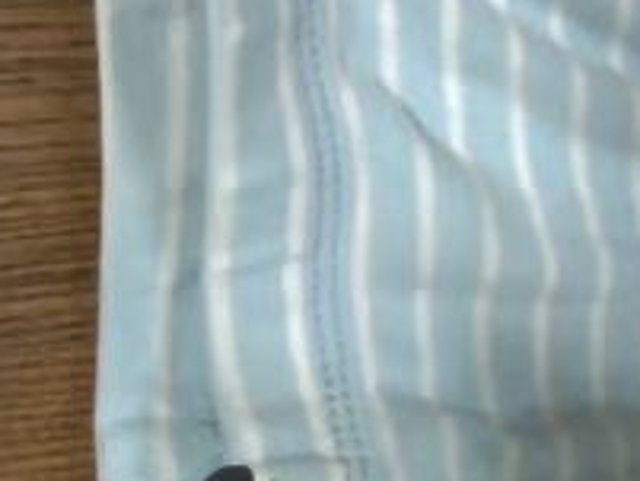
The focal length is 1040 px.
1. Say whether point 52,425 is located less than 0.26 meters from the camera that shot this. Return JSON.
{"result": true}
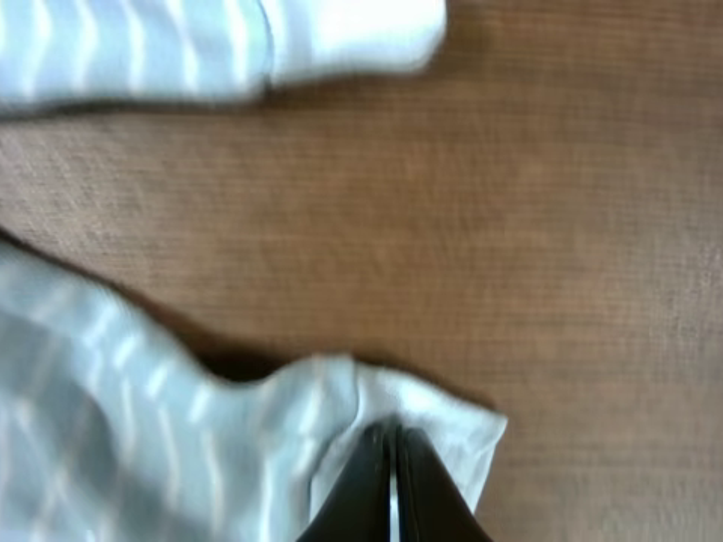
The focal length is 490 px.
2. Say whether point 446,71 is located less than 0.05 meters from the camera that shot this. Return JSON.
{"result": false}
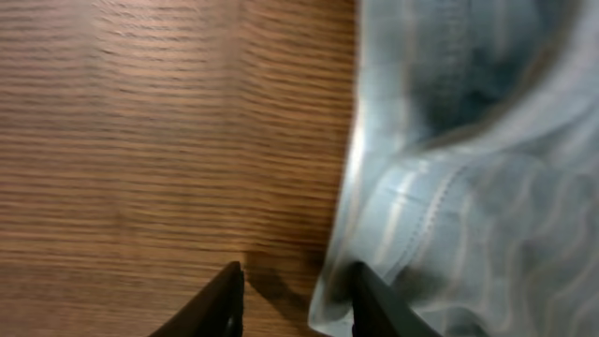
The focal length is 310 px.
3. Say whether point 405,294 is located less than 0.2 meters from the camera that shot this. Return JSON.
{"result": true}
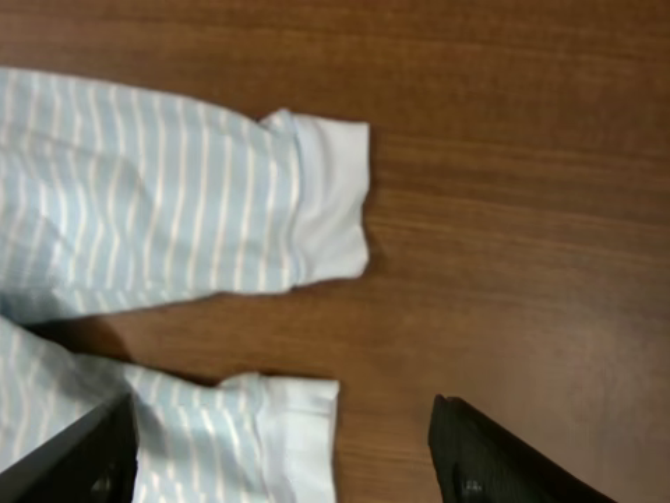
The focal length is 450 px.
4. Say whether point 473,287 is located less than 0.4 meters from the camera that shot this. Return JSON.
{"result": true}
